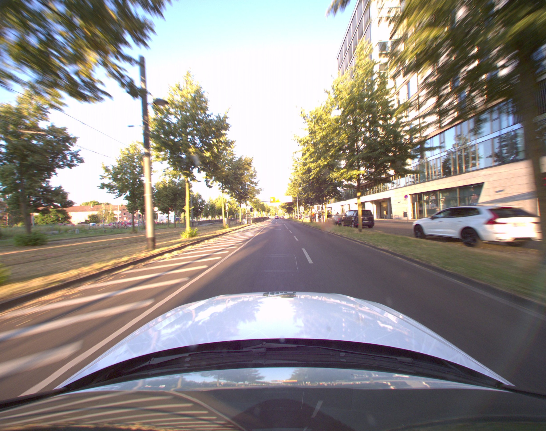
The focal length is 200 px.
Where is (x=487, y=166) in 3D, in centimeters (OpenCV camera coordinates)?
(1883, -419, 1828)

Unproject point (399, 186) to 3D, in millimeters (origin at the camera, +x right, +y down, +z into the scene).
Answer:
(18924, -4223, 31411)

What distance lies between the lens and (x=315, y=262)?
6347mm

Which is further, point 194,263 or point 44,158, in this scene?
point 44,158

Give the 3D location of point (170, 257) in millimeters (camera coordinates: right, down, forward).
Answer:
(-4081, 1643, 7840)

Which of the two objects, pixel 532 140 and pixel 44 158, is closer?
pixel 532 140

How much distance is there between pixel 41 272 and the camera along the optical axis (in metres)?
5.58

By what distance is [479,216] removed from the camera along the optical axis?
771cm

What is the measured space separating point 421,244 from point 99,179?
100 ft

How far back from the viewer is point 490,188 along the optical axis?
58.5ft

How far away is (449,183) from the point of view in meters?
22.0

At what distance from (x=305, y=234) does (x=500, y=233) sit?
33.6ft

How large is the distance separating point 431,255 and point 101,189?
30190 millimetres

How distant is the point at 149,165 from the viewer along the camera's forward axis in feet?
30.6

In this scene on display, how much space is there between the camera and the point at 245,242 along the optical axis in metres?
11.6

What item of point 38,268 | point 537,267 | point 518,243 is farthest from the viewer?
point 518,243

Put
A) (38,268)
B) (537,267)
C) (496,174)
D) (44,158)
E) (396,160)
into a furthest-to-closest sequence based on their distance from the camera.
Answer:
(496,174), (44,158), (396,160), (38,268), (537,267)

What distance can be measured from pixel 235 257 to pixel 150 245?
6362mm

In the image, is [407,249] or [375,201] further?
[375,201]

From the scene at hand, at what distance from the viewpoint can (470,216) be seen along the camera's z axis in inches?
318

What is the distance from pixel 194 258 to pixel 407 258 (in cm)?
733

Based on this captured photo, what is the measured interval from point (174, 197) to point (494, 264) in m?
35.4

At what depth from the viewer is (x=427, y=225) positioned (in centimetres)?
1023
